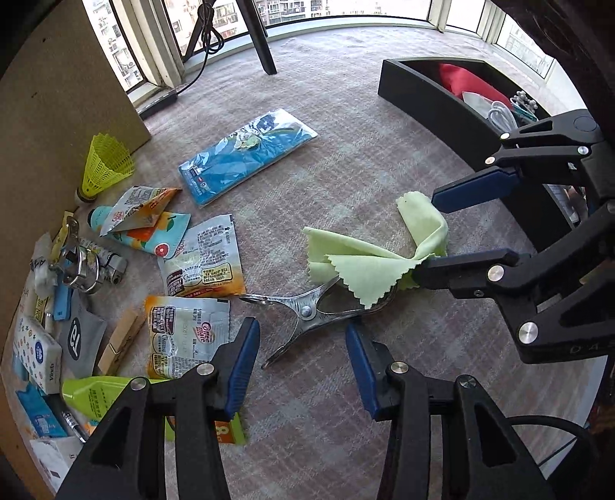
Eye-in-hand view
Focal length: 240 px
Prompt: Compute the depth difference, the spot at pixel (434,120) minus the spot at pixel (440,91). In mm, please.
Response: About 28 mm

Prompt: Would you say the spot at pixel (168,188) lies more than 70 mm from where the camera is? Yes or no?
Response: Yes

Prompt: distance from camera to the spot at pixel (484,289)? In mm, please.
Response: About 70 mm

